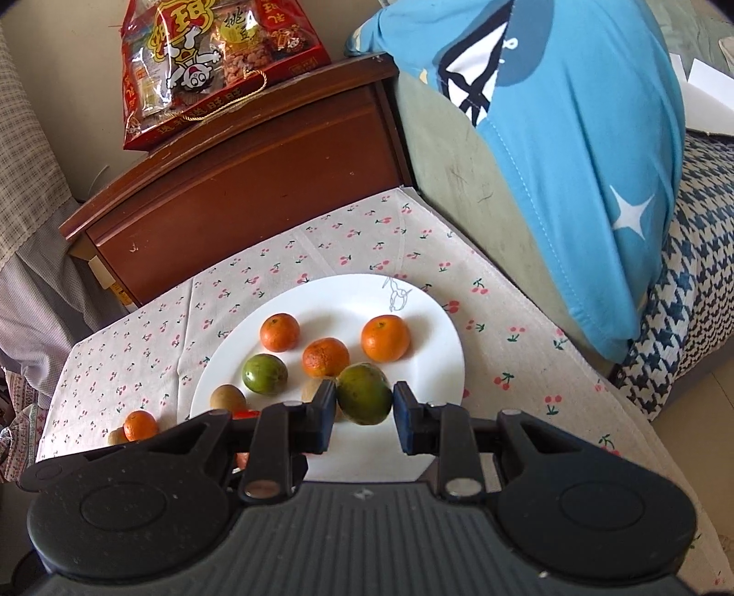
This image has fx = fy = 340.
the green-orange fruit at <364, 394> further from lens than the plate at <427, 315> no
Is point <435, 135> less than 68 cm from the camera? yes
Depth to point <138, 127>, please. 45.3 cm
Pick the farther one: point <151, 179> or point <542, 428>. point <151, 179>
